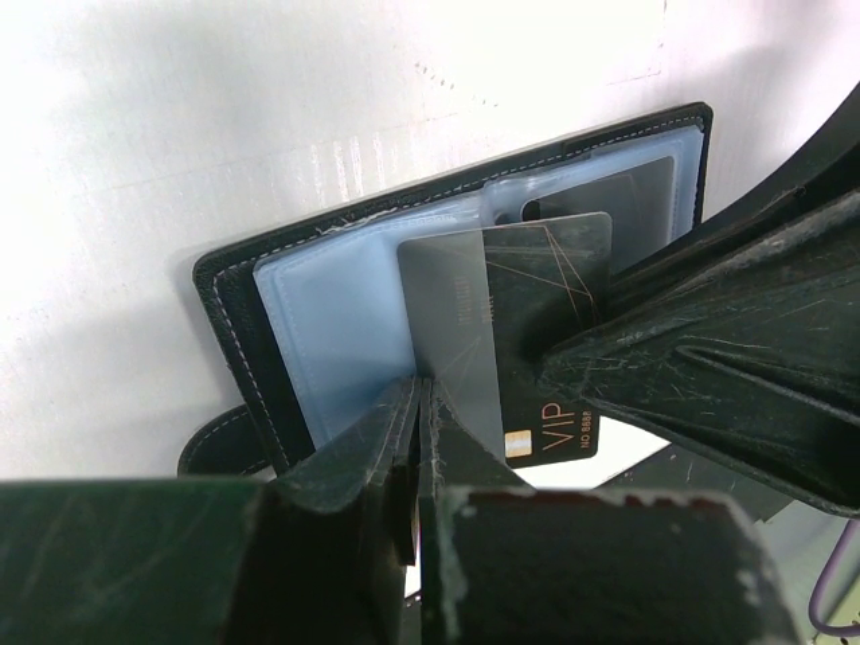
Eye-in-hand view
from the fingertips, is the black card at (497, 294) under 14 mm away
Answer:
No.
